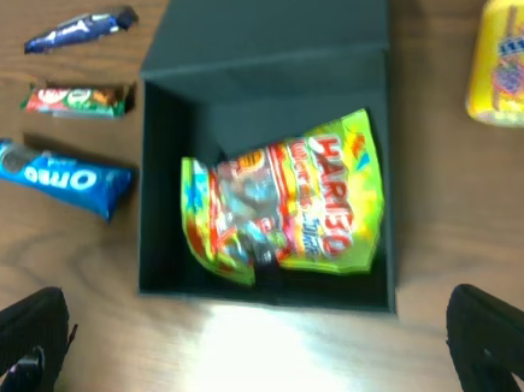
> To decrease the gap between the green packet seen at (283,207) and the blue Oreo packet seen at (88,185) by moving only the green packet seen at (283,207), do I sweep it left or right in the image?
Left.
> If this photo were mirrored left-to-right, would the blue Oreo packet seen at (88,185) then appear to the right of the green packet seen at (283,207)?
Yes.
